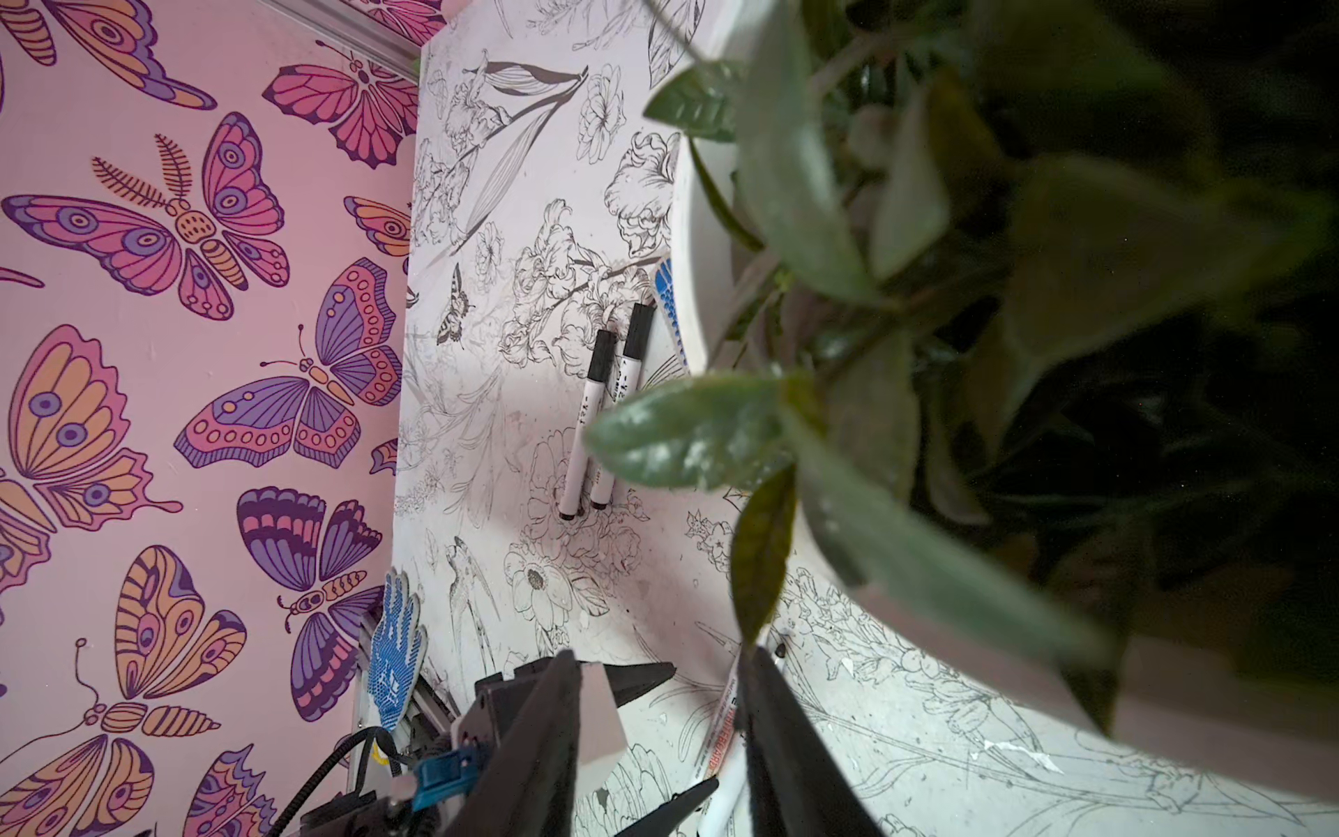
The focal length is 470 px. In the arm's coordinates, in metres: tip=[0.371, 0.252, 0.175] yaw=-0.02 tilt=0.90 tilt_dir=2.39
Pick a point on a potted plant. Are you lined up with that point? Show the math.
Potted plant: pixel (1141, 451)
Spot straight below the gripper: (898, 550)
Gap right in the picture ≈ 0.072 m
Gap up in the picture ≈ 0.042 m
Picture right, in the arm's axes = (cos(yaw), sin(yaw)) = (cos(-0.02), sin(-0.02)) = (1.000, -0.020)
Picture up, in the arm's axes = (-sin(yaw), cos(yaw)) = (0.020, 1.000)
Move = gap right * picture right + gap up * picture up = 0.072 * (1.000, -0.020) + 0.042 * (0.020, 1.000) = (0.073, 0.041) m
Goal = tip + move = (0.371, 0.252) + (0.073, 0.041) = (0.444, 0.293) m
Length of the move = sqrt(0.073^2 + 0.041^2) = 0.084 m
Lined up (within 0.02 m)? 0.084 >= 0.02, so no
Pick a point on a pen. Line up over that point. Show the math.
Pen: pixel (602, 356)
Spot straight below the gripper: (898, 550)
Gap right in the picture ≈ -0.186 m
Gap up in the picture ≈ 0.106 m
Picture right, in the arm's axes = (cos(yaw), sin(yaw)) = (cos(-0.02), sin(-0.02)) = (1.000, -0.020)
Picture up, in the arm's axes = (-sin(yaw), cos(yaw)) = (0.020, 1.000)
Move = gap right * picture right + gap up * picture up = -0.186 * (1.000, -0.020) + 0.106 * (0.020, 1.000) = (-0.184, 0.110) m
Goal = tip + move = (0.371, 0.252) + (-0.184, 0.110) = (0.187, 0.362) m
Length of the move = sqrt((-0.184)^2 + 0.110^2) = 0.214 m
Lined up already (within 0.02 m)? 0.214 >= 0.02, so no
